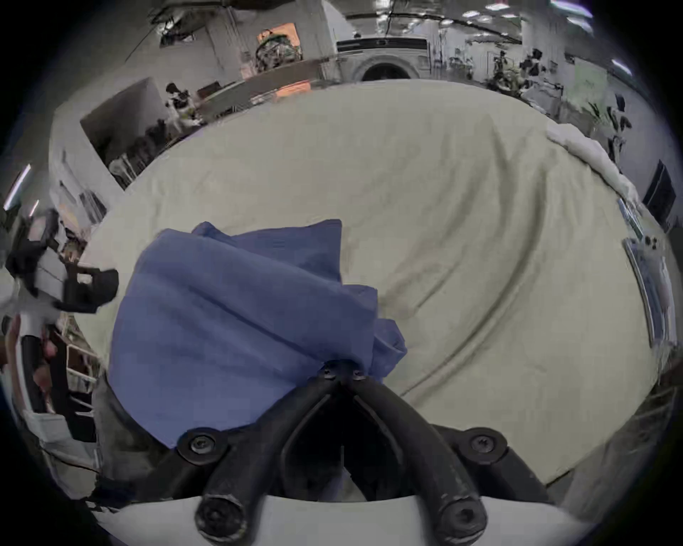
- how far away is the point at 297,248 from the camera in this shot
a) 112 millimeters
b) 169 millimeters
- b
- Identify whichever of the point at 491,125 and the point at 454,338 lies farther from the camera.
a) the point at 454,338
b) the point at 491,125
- b
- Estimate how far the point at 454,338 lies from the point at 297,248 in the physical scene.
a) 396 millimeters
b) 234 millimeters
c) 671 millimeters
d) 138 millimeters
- d
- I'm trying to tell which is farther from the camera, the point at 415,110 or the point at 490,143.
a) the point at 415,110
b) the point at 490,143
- a
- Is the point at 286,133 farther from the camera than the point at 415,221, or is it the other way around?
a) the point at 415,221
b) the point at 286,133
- b
